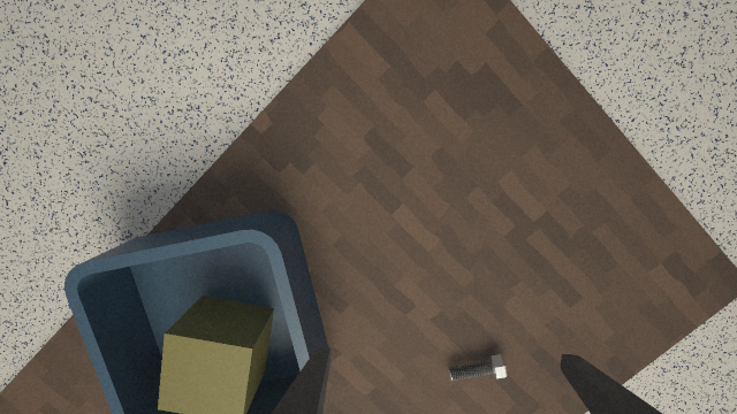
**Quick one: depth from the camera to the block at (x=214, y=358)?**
Approx. 0.185 meters.

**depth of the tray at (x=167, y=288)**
Approx. 0.223 meters.

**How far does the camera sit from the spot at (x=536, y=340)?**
Approx. 0.231 meters.

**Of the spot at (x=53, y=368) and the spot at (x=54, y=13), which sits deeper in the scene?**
The spot at (x=53, y=368).

